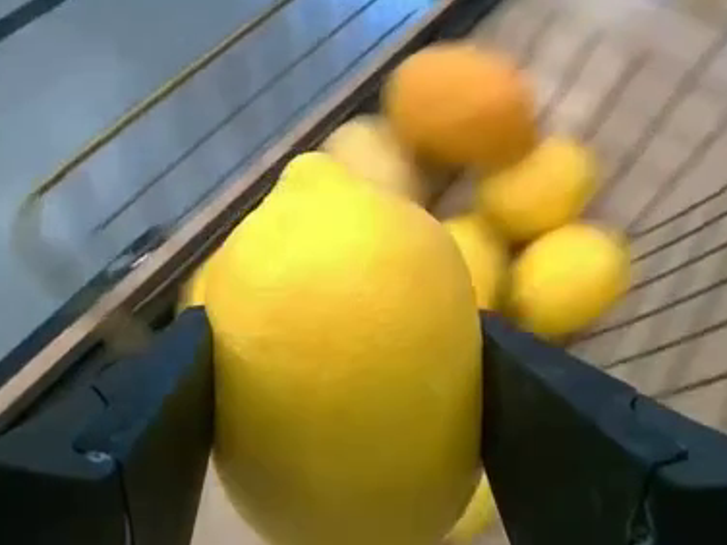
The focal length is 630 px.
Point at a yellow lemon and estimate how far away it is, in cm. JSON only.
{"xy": [339, 300], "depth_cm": 8.1}
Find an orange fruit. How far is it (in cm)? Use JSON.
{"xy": [461, 93], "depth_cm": 30.4}
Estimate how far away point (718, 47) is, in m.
0.449
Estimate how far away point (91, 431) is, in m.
0.062
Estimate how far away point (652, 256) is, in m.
0.356
